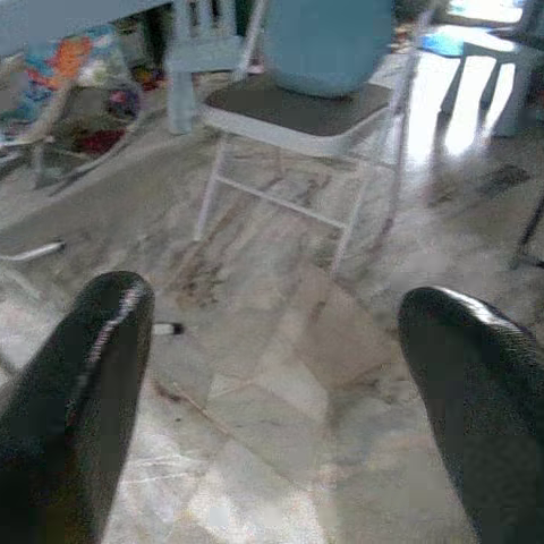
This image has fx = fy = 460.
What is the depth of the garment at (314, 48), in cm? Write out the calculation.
True size ≈ 25.4 cm
Edges: (264, 48), (387, 48)
Size in the image = 387 − 264 = 123 px
Depth = focal length × true size ÷ size in the image = 460 × 25.4 ÷ 123 = 95.0 cm
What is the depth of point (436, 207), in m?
1.307
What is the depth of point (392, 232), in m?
1.234
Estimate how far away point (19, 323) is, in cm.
105.5
